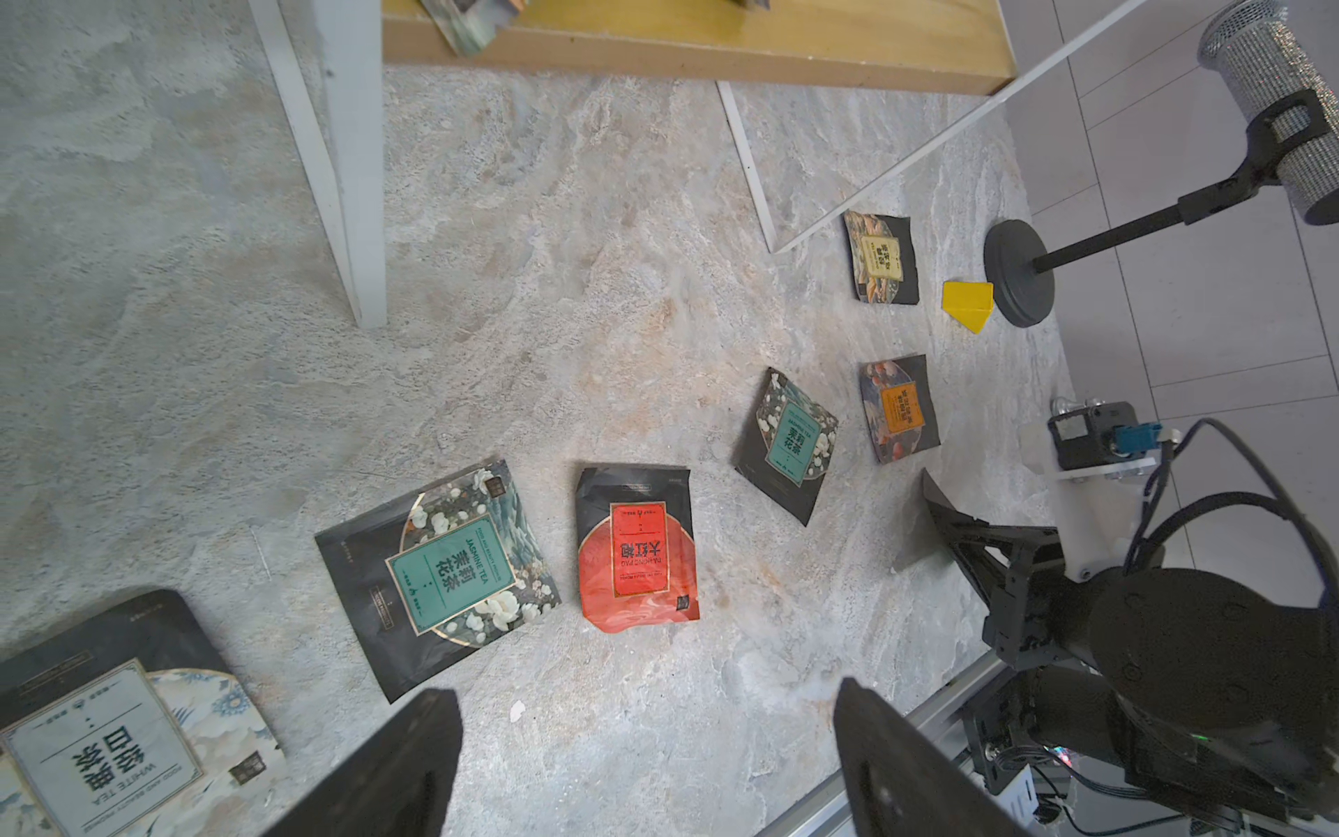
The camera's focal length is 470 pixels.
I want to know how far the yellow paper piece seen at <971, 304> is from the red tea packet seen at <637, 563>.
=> 0.414 m.
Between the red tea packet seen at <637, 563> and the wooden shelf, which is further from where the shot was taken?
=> The red tea packet.
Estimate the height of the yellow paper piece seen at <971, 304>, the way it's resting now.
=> 0.021 m.
